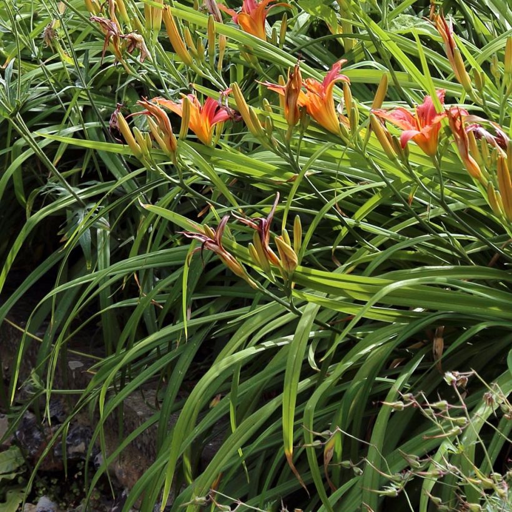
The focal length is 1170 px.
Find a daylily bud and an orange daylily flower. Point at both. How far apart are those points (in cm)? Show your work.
Daylily bud: at (293, 96), depth ~ 135.0 cm
Orange daylily flower: at (319, 97), depth ~ 135.5 cm
Offset in the image plane ~ 3.0 cm
Depth offset = 135.5 - 135.0 = 0.5 cm
Distance = sqrt(offset in the image plane**2 + depth offset**2) = sqrt(3.0**2 + 0.5**2) = 3.0 cm
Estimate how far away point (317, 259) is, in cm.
180.7
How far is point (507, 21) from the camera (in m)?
1.83
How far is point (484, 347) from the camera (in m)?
1.54
